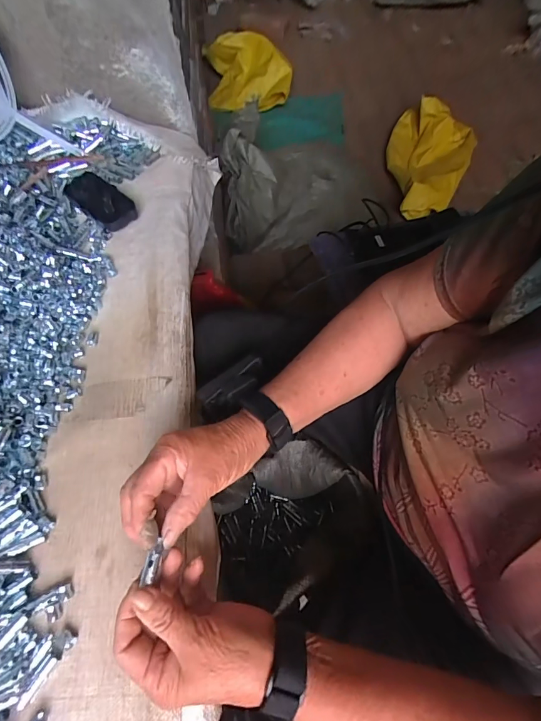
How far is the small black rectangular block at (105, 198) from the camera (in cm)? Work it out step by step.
Edges: (73, 178), (129, 224)
Actual span: about 9.8 cm
Span in the image = sqrt((129 - 73)^2 + (224 - 178)^2) = 72 px
Focal length: about 380 px
Distance from the camera = focal length * actual span / span in the image = 380 * 9.8 / 72 = 51.7 cm
